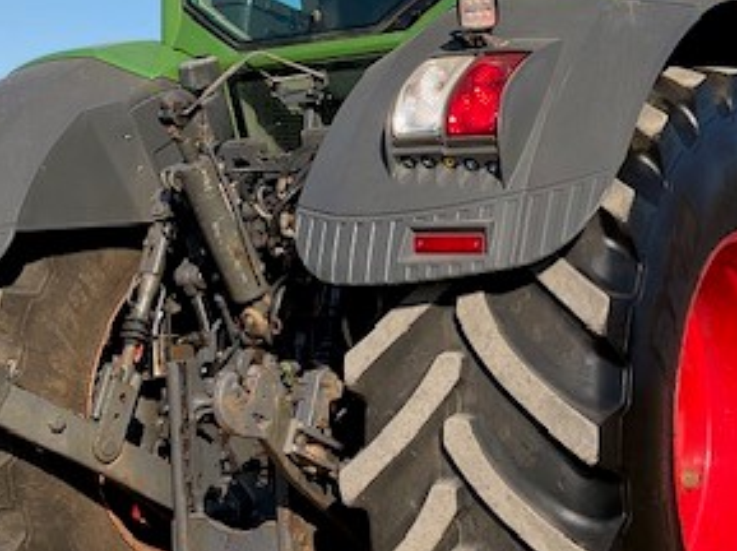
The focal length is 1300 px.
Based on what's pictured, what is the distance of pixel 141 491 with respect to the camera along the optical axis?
3.19 m

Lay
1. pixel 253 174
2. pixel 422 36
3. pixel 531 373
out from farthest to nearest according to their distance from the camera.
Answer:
pixel 253 174, pixel 422 36, pixel 531 373

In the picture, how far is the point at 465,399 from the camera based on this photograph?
246 cm

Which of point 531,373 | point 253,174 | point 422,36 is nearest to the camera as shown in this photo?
point 531,373

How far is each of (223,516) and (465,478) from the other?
1.14m

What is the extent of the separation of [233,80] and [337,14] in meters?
0.36

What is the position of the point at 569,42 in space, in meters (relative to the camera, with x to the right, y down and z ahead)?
(0.40, -0.47, 2.58)

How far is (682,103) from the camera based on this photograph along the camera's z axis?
2.73 metres

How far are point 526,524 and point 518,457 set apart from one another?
0.12m

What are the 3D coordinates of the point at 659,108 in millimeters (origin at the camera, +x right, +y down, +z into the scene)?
(610, -351, 2701)

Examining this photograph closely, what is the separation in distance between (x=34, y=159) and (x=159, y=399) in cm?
72

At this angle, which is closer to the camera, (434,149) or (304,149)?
(434,149)

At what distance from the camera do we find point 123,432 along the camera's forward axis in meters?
3.16

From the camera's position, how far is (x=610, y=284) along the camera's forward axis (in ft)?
7.99

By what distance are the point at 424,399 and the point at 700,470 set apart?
1.13 m

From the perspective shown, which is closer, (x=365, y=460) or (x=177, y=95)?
(x=365, y=460)

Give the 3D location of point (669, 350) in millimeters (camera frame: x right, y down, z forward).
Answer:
(590, 147, 2538)

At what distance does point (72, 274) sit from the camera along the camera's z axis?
351 centimetres

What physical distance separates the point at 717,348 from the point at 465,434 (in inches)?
48.2

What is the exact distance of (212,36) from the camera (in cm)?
396

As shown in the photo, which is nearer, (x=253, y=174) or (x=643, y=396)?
(x=643, y=396)

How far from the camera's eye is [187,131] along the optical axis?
3.22m

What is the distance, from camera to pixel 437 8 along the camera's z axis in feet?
11.2
